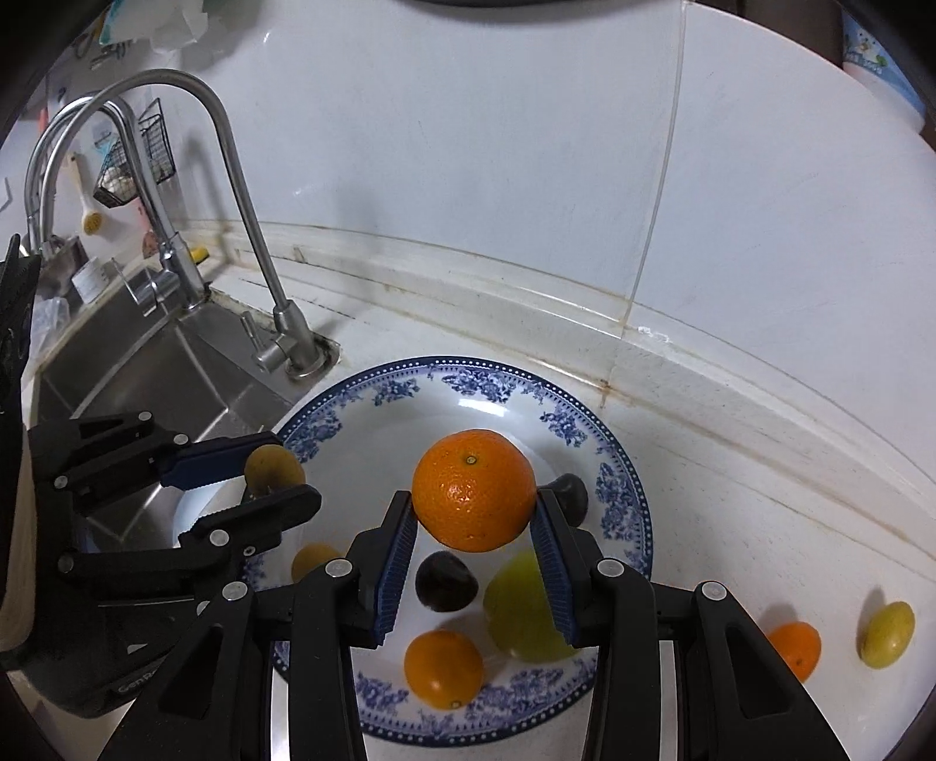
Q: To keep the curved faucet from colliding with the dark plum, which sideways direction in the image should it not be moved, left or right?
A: right
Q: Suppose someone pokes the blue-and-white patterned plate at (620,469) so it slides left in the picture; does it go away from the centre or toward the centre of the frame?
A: toward the centre
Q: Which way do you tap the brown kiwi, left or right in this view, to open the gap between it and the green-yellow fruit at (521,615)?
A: left
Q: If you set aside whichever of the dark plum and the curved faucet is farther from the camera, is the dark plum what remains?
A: yes
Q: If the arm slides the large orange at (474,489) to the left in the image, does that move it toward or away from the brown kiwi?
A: toward
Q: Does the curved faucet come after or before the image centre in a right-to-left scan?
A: after
